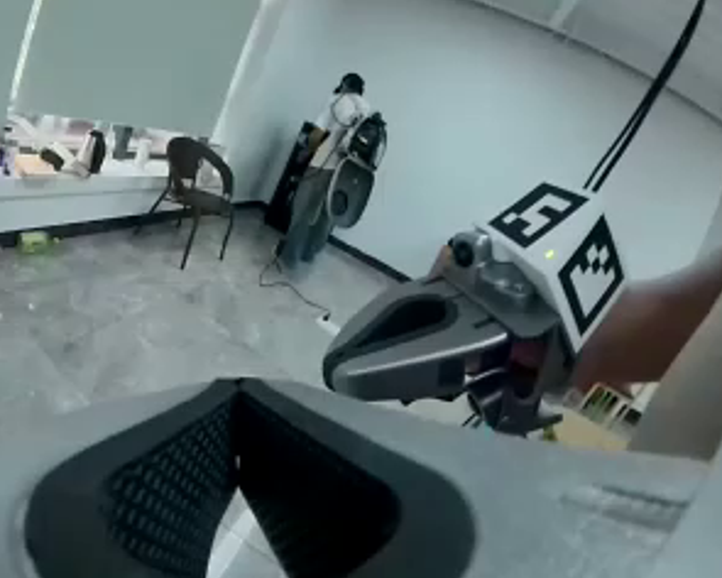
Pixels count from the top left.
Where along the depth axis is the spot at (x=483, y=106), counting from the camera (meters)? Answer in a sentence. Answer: From the viewpoint of this photo, the spot at (x=483, y=106) is 3.19 meters away.
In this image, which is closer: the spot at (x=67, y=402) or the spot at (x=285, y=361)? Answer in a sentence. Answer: Of the spot at (x=67, y=402) and the spot at (x=285, y=361), the camera is closer to the spot at (x=67, y=402).
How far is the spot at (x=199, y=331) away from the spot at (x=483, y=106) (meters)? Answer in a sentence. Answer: Between the spot at (x=199, y=331) and the spot at (x=483, y=106), the distance is 3.07 meters.
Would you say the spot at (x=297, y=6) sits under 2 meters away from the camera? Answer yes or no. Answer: no
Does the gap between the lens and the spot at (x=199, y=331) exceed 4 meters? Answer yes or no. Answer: no
